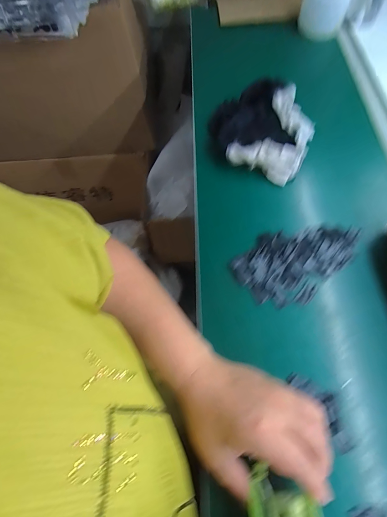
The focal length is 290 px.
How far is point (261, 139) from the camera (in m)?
0.423
